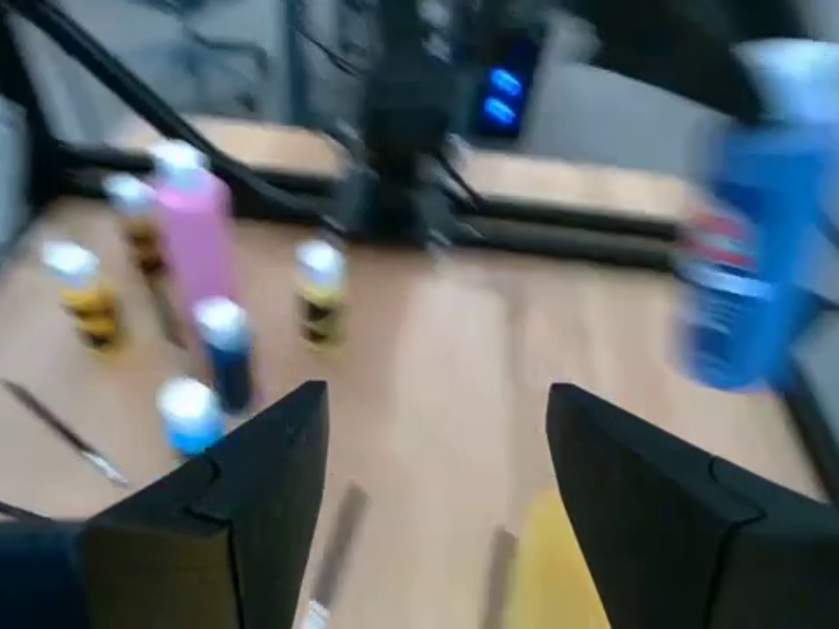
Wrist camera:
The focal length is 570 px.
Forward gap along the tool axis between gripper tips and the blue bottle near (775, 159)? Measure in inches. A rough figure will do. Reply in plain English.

The along-axis distance from the fingertips to the blue bottle near (775, 159) works out to 5 in.

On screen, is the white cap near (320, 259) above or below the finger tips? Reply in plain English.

In the frame, the white cap near (320, 259) is above the finger tips.

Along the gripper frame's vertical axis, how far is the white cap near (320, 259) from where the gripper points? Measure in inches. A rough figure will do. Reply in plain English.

For the arm to point straight at the white cap near (320, 259), its up/down shift in the gripper's frame is 2 in down.

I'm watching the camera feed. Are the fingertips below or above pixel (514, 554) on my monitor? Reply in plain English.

The fingertips appear above pixel (514, 554) in the 2D image.

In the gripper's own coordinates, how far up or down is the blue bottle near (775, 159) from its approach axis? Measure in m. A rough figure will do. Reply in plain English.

In the tool frame, the vertical correction needed to align with the blue bottle near (775, 159) is 0.03 m up.

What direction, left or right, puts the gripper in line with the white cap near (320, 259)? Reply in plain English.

For alignment with the white cap near (320, 259), the direction of travel is left.

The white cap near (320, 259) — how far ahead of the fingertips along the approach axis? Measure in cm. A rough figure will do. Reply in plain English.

The approach-axis offset between the TCP and the white cap near (320, 259) is 31 cm.

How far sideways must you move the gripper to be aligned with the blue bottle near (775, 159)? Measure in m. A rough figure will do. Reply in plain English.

With respect to the gripper tips, the lateral displacement of the blue bottle near (775, 159) is 0.13 m right.

